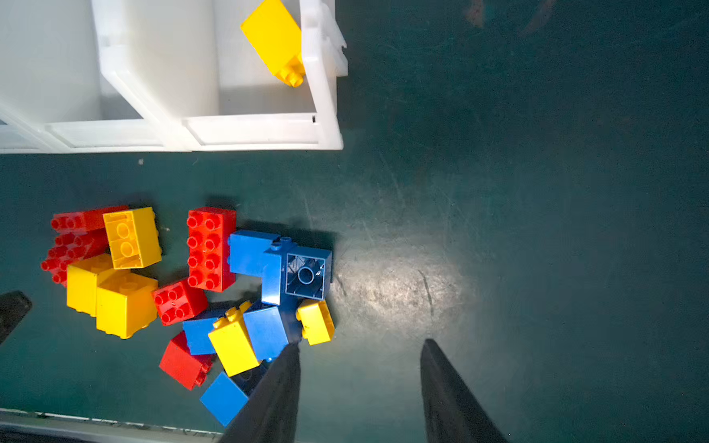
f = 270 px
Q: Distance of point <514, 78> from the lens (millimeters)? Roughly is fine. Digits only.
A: 185
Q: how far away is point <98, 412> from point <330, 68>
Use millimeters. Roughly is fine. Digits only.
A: 421
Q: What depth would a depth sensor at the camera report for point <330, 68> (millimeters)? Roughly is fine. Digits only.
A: 150
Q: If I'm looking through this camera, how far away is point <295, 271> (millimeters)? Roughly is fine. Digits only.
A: 223
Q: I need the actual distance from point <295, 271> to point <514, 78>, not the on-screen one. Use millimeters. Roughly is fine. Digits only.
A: 211
